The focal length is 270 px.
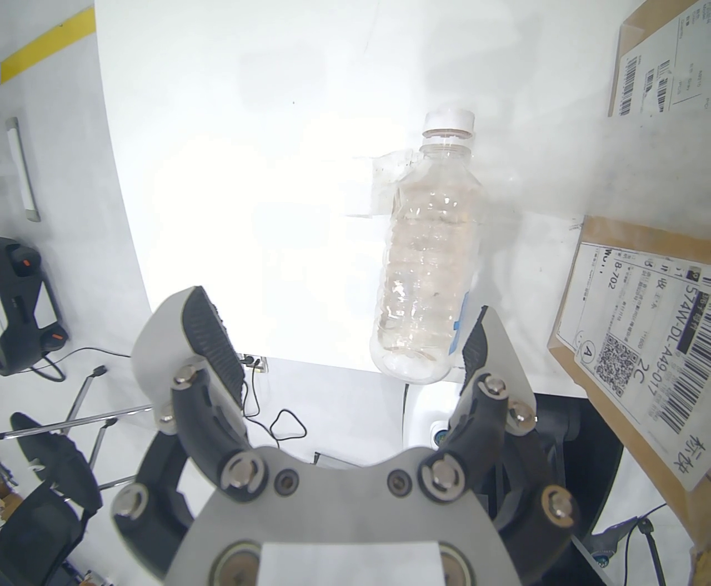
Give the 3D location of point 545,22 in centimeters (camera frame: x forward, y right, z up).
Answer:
(15.1, 13.0, 17.7)

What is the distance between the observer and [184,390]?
0.269ft

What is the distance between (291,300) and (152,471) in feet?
0.657

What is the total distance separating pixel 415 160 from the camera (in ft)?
0.652

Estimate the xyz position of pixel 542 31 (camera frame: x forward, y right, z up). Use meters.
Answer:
(0.153, 0.128, 0.172)

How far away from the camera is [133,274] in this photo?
1.117m

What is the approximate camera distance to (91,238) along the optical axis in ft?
3.663

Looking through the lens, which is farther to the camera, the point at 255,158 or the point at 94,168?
the point at 94,168

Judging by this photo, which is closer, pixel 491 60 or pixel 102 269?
pixel 491 60

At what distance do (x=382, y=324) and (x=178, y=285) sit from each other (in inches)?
9.56

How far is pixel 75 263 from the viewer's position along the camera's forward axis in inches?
46.97

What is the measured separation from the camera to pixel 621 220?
15.0cm

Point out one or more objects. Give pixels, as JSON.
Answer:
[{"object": "clear plastic bottle", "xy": [427, 262]}]

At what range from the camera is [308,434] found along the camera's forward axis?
1.169m

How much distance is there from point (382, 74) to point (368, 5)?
0.047 m

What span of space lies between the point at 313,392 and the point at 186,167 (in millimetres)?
994

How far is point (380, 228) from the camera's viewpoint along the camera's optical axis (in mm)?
222

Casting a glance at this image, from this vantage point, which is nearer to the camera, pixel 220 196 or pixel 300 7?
pixel 300 7
